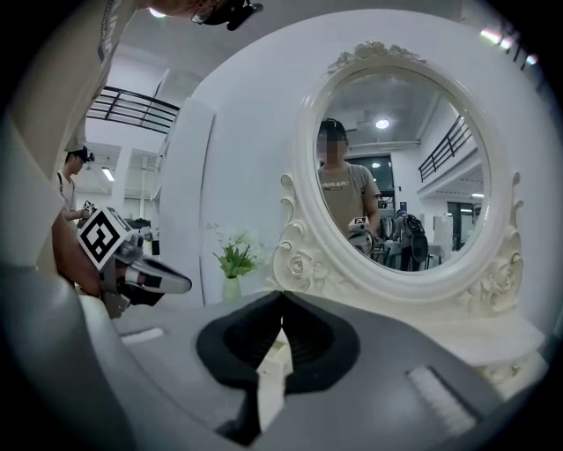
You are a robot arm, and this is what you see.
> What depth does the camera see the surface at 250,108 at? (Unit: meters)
0.543 meters.
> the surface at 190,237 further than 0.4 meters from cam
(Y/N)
Y.
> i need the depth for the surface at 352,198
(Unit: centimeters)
28.8 centimeters.
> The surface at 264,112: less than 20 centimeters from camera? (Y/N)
N.
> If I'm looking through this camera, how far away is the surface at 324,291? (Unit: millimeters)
290 millimeters.
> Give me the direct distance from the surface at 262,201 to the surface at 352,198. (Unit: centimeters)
30.0 centimeters.
